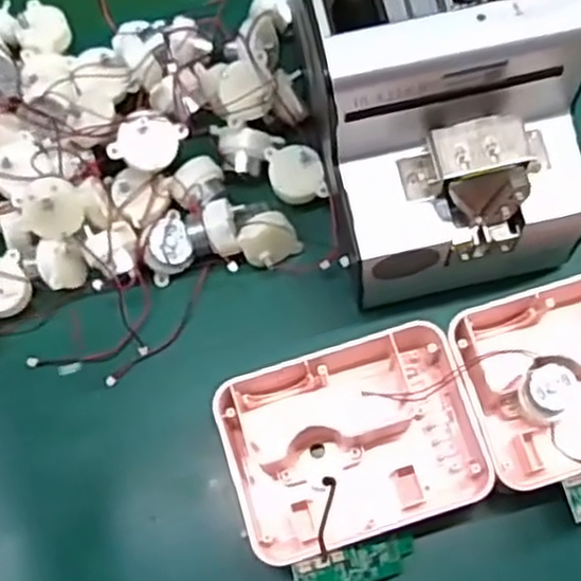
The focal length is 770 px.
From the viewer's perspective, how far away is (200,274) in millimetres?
463

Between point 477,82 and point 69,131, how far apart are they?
0.235 metres

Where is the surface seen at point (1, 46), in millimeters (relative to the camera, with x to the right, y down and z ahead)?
(-175, -147, 506)

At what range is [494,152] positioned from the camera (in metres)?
0.367

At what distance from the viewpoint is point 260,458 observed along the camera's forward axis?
424 mm

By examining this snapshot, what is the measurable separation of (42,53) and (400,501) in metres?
0.345

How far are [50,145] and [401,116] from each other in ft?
0.671

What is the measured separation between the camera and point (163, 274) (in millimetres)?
467

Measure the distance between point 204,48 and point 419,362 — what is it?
0.766 feet

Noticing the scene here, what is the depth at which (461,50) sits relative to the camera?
0.339 m

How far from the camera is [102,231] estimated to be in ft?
1.500

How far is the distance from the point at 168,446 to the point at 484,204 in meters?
0.234

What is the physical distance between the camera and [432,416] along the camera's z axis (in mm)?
426

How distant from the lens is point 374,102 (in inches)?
13.93

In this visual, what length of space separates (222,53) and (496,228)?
0.700 ft

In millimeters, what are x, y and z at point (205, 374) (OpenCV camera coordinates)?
(-50, 52, 468)

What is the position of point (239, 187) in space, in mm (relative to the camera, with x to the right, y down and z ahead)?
(-29, -60, 480)

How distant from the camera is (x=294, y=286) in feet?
1.504
